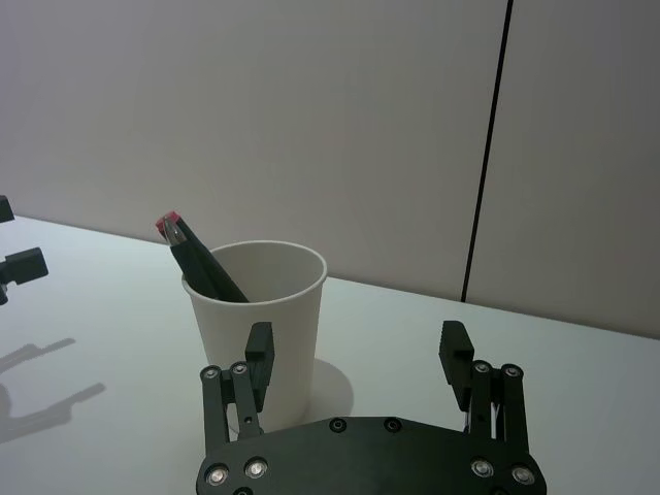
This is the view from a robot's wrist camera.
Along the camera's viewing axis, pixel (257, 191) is 19.0 in out.
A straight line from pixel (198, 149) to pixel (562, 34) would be 15.2 in long.
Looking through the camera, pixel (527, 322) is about 16.0 in away.
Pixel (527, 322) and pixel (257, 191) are 12.9 in apart.
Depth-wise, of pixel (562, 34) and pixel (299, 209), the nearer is pixel (562, 34).
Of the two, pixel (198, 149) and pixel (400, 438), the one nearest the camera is pixel (400, 438).
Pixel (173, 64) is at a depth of 17.9 in.
